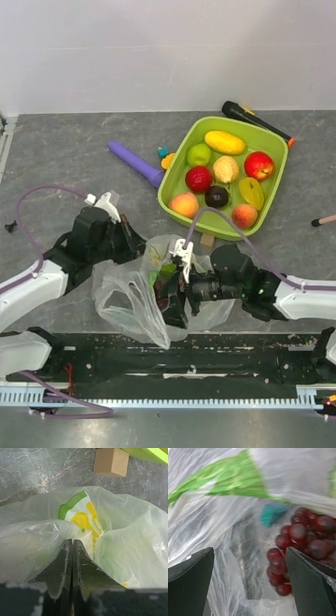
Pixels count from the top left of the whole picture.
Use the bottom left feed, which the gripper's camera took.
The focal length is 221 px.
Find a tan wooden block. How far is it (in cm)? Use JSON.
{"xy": [110, 462], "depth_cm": 25.6}
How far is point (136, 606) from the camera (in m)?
0.031
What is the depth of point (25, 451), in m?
0.210
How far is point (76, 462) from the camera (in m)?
0.255
